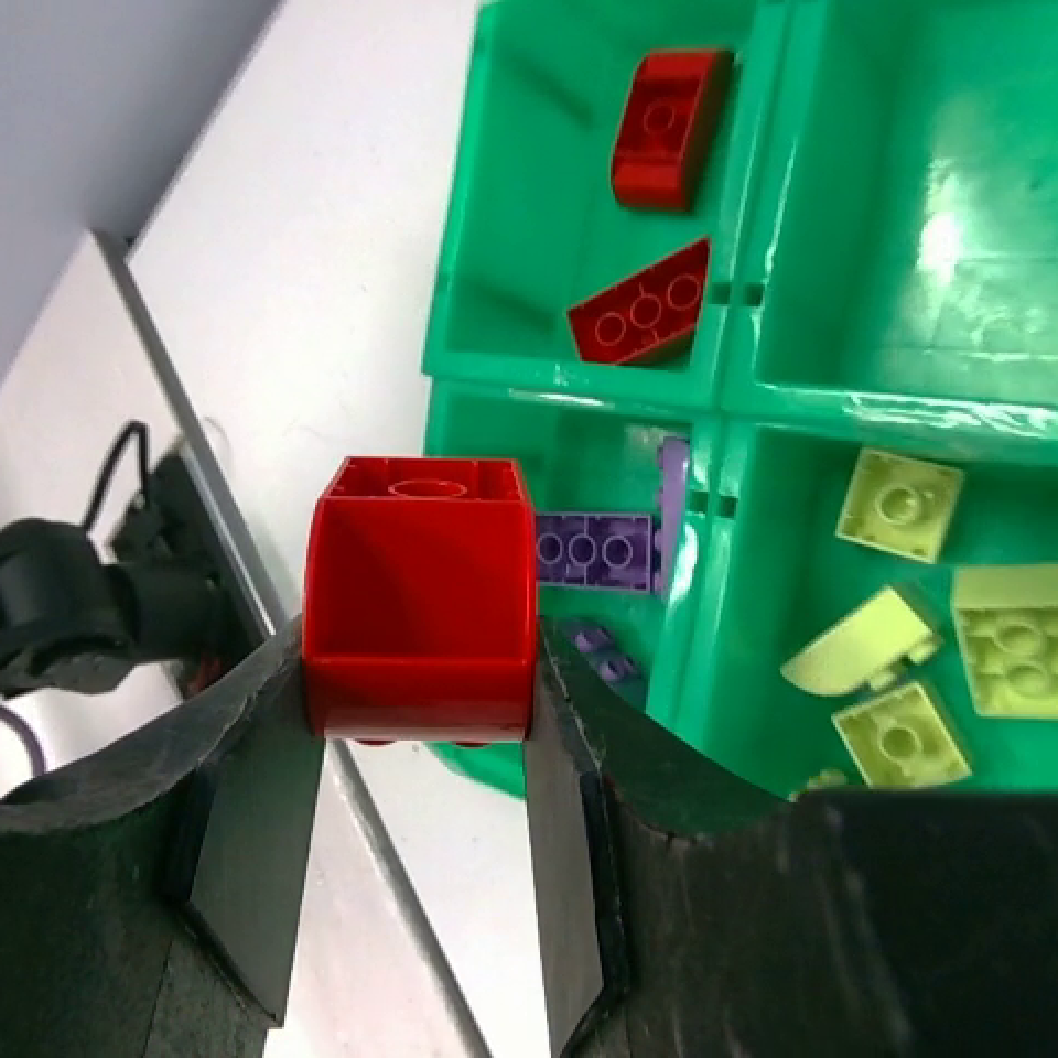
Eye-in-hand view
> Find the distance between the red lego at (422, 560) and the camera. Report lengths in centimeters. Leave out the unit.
12.4
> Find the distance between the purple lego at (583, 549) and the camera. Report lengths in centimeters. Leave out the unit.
36.4
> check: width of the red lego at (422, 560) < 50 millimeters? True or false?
True.
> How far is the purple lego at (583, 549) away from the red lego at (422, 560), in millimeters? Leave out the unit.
246
